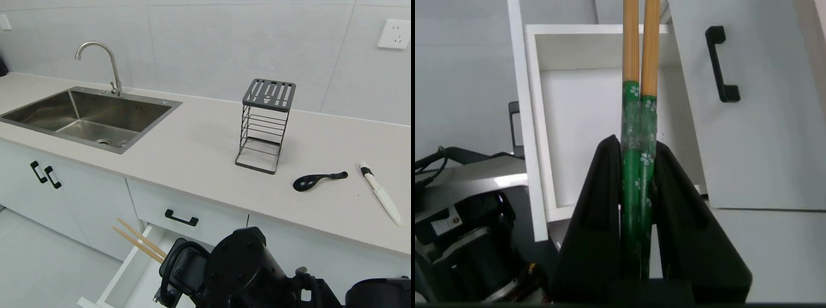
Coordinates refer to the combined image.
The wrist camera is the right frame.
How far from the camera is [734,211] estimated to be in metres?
0.385

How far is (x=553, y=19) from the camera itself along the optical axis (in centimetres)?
95.8

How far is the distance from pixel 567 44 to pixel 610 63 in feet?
0.379

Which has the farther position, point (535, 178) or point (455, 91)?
point (455, 91)

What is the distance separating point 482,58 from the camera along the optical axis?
0.902m

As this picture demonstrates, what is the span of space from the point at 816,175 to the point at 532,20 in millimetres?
972

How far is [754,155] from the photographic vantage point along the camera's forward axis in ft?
1.110

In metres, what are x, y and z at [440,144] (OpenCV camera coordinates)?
(-0.573, -0.028, 0.855)

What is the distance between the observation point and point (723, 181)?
402mm

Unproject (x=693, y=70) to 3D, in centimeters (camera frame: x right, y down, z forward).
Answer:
(11.6, -13.3, 44.1)

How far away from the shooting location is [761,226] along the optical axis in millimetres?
339

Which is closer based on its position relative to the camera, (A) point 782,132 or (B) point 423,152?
(A) point 782,132

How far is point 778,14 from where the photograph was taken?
28.3 cm

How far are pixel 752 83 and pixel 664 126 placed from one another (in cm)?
30.2

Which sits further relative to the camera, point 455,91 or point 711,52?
point 455,91

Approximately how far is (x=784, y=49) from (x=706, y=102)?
0.146m

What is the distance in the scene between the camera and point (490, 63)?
90.5 centimetres

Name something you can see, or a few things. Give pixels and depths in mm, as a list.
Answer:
- open white drawer (532, 128): 397 mm
